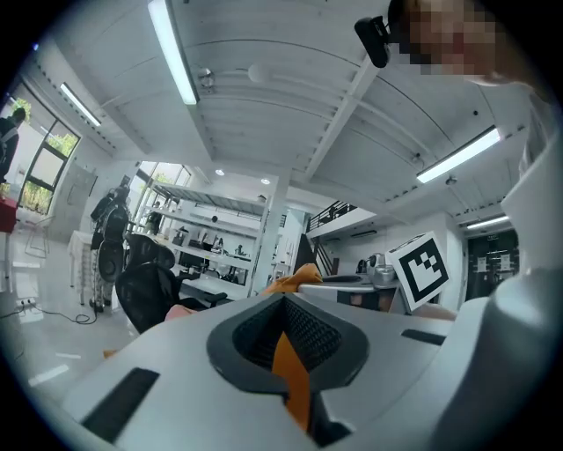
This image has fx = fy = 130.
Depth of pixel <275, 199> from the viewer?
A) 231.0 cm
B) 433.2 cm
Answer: A)
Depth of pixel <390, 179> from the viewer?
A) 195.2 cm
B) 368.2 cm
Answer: A)
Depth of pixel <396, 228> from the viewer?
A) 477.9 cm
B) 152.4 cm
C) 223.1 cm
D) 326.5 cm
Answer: D)
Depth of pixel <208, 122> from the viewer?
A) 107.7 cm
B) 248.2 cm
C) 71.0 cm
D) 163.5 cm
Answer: D)
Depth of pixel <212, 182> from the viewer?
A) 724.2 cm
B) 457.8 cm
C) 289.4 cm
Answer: A)
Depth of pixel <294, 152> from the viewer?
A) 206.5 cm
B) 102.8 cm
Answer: A)
